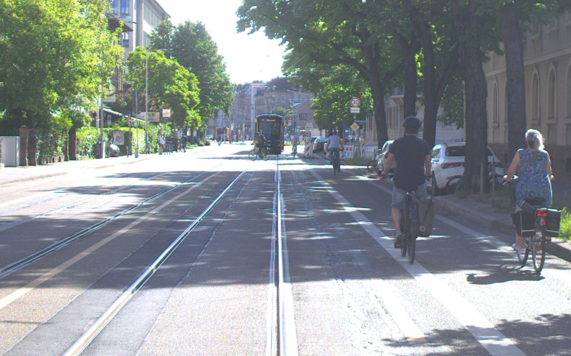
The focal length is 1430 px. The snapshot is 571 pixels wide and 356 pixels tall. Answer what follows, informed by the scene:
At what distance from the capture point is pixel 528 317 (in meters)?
12.6

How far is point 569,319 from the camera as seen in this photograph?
1258 cm

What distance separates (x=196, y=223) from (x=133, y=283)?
398 inches

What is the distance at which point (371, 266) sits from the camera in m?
17.1

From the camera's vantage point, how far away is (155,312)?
1235 centimetres

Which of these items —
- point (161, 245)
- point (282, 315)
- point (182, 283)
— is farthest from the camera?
point (161, 245)

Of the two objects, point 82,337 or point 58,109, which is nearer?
point 82,337

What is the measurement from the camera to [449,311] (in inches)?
502

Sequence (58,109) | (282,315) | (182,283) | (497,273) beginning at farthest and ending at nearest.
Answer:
(58,109)
(497,273)
(182,283)
(282,315)

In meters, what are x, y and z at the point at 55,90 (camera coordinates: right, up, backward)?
(-10.51, 3.97, -65.37)

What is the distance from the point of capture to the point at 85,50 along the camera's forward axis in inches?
2673

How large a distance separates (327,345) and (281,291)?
3562 millimetres

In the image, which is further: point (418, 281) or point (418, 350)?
point (418, 281)

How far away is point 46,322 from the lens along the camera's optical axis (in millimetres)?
11641

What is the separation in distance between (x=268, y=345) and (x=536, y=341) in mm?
2099

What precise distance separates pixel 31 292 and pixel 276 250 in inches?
238

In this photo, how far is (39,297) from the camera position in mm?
13376

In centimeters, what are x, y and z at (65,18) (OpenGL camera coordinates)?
(-1019, 734, -6601)

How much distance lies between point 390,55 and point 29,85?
53.9 feet

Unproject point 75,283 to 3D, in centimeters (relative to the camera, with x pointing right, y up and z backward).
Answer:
(-213, -107, -1453)

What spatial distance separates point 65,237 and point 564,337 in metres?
11.2

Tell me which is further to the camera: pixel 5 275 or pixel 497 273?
pixel 497 273

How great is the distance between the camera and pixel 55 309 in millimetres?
12516
